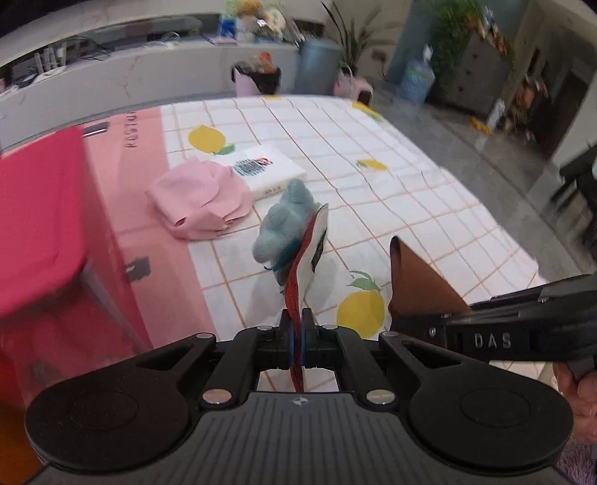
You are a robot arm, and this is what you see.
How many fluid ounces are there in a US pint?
There are 16 US fluid ounces in a US pint.
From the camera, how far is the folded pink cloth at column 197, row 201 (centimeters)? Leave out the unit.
21.8
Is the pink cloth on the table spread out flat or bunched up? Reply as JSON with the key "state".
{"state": "bunched up"}
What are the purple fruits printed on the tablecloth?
They're yellow, and look like lemons.
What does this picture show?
A black gripper is held over a table with a lemon-print checked cloth, on which there are a crumpled pink cloth, a white packet, a soft blue-grey item and a red container, with a room in the background.
